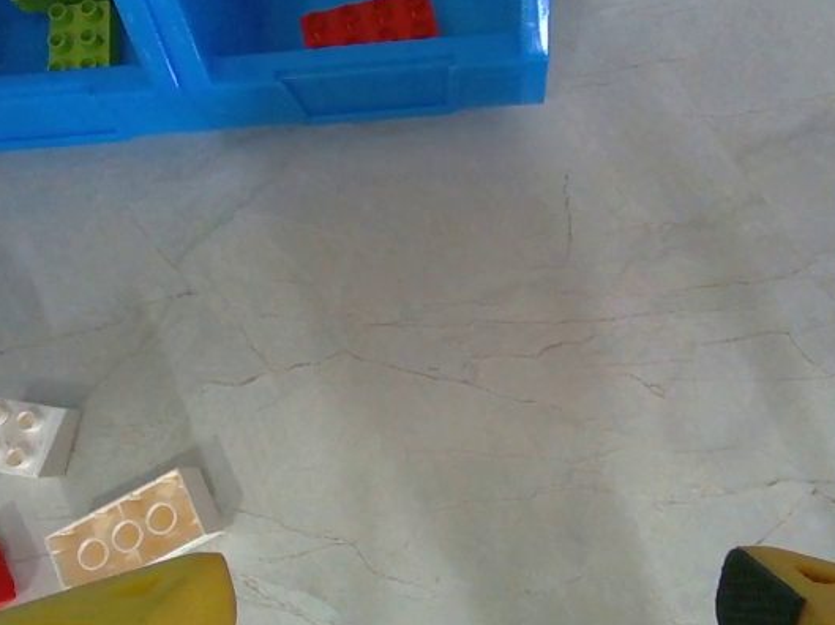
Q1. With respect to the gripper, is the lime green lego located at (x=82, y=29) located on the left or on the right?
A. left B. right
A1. A.

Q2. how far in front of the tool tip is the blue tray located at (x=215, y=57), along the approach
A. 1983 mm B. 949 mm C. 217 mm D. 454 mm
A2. C.

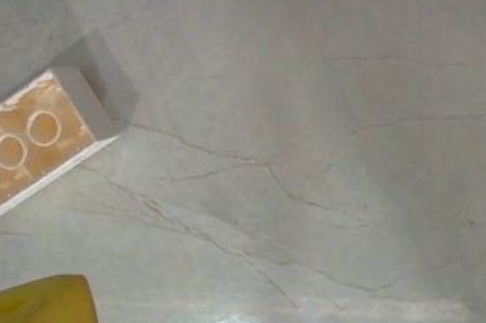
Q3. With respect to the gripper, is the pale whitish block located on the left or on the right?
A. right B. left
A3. B.

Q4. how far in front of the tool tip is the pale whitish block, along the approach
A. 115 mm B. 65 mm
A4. A.

